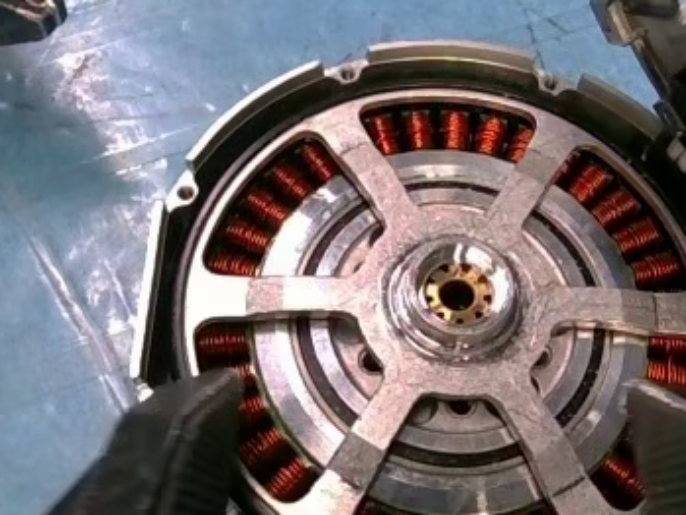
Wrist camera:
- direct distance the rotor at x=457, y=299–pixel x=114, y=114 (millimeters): 90
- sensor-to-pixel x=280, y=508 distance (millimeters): 105
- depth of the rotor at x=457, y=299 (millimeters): 123
